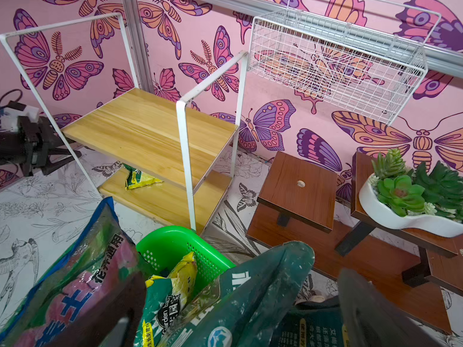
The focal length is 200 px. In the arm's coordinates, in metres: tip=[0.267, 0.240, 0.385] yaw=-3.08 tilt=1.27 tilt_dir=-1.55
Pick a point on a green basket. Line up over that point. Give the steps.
Green basket: at (175, 237)
Going straight down, the gripper lands at: (228, 325)
Error right in the picture ≈ -0.101 m
Error up in the picture ≈ 0.163 m
Picture right, in the arm's axes = (cos(yaw), sin(yaw)) = (cos(-3.08), sin(-3.08)) = (-0.998, -0.062)
Picture up, in the arm's axes = (-sin(yaw), cos(yaw)) = (0.062, -0.998)
Move = error right * picture right + error up * picture up = -0.101 * (-0.998, -0.062) + 0.163 * (0.062, -0.998) = (0.111, -0.156) m
Goal = tip + move = (0.267, 0.240) + (0.111, -0.156) = (0.378, 0.084) m
Distance to move = sqrt(0.111^2 + (-0.156)^2) = 0.191 m
Lined up before the move (within 0.02 m)? 0.191 >= 0.02, so no
